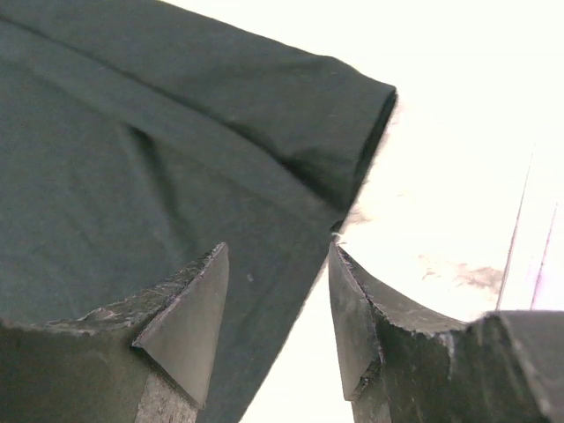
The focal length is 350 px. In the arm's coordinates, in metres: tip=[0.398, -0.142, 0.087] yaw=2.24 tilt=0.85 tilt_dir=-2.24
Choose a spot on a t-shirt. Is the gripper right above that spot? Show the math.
T-shirt: at (133, 159)
Going straight down, the gripper lands at: (310, 233)
Offset right in the image ≈ -0.130 m
Offset up in the image ≈ 0.050 m
Image right, in the arm's axes = (cos(yaw), sin(yaw)) = (cos(2.24), sin(2.24)) = (-0.620, 0.784)
Image up, in the arm's axes = (-sin(yaw), cos(yaw)) = (-0.784, -0.620)
Move = offset right × image right + offset up × image up = -0.130 × (-0.620, 0.784) + 0.050 × (-0.784, -0.620) = (0.041, -0.133) m
New position = tip + move = (0.398, -0.142) + (0.041, -0.133) = (0.439, -0.275) m
Distance to move = √(0.041² + (-0.133)²) = 0.139 m
Lined up (within 0.02 m)? 0.139 ≥ 0.02, so no
